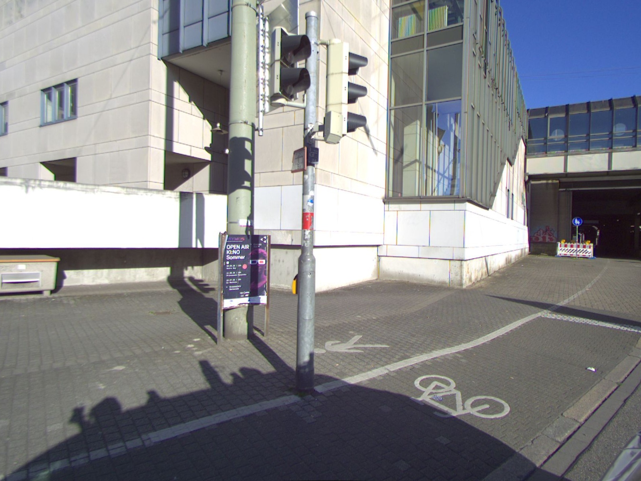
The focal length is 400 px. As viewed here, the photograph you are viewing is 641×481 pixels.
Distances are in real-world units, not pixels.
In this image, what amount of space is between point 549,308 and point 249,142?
6.80 metres

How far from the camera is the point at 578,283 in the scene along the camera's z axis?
12.3 m

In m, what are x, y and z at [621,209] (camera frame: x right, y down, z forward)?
(35.67, -3.52, 46.27)

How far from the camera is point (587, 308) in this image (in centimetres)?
816

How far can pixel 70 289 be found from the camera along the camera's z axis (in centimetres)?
832

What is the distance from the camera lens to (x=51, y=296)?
298 inches

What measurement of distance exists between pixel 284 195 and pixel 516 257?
18131 millimetres

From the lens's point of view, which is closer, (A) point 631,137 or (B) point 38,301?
(B) point 38,301

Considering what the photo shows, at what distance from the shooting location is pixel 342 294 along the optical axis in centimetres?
847

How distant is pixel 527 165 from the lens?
88.1ft

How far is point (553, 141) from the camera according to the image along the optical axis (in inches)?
1025

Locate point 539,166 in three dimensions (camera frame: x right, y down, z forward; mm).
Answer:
(14792, -4812, 26480)

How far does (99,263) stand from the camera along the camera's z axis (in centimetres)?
928

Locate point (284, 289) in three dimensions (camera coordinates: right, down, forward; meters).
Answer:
(-0.81, 1.06, 8.99)

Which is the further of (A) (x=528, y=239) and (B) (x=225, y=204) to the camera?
(A) (x=528, y=239)

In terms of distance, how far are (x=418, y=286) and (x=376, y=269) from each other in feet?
6.31

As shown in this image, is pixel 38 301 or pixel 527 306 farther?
pixel 527 306

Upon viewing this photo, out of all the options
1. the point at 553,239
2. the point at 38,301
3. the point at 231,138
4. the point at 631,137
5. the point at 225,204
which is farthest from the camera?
the point at 553,239

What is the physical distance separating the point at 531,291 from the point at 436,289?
2.69 m

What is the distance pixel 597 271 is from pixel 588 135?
15.0 metres

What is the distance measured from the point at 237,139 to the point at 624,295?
1076cm

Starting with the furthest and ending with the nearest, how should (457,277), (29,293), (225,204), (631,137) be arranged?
1. (631,137)
2. (457,277)
3. (225,204)
4. (29,293)

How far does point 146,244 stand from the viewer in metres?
8.55
